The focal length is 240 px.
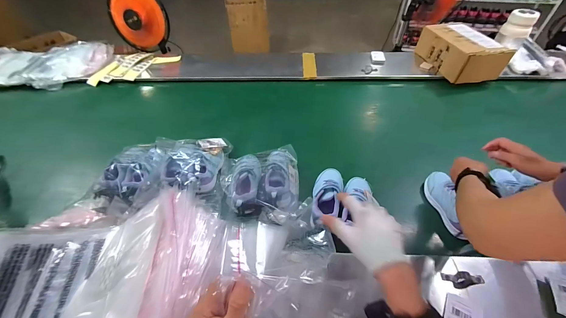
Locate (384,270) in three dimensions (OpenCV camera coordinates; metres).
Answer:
(0.145, 0.159, 0.349)

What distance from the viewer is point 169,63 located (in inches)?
46.39

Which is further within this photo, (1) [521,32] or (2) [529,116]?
(1) [521,32]

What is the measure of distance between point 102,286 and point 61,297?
0.076m

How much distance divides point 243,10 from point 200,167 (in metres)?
2.134

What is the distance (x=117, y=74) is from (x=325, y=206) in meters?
1.085

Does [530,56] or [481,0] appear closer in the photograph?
[530,56]

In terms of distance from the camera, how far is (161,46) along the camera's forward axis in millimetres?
1390

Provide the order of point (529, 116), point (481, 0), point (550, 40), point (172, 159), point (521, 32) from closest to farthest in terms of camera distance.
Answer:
point (172, 159) → point (529, 116) → point (521, 32) → point (550, 40) → point (481, 0)

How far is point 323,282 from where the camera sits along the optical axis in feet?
1.552

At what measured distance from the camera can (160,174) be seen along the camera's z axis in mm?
636

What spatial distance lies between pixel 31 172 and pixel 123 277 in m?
0.671

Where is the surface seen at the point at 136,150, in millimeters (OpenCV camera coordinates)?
(-437, -27, 728)

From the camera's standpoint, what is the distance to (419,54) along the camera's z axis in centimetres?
112.8

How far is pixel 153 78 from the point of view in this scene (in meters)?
1.105

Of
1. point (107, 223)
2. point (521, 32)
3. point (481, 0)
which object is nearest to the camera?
point (107, 223)

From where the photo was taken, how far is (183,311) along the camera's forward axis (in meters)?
0.296

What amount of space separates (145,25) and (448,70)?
1424 mm

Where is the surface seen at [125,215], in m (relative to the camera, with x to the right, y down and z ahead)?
(-0.303, 0.108, 0.468)

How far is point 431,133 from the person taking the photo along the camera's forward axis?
3.094 feet

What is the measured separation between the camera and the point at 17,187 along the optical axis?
708mm

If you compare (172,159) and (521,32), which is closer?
(172,159)

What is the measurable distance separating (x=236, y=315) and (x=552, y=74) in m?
1.405
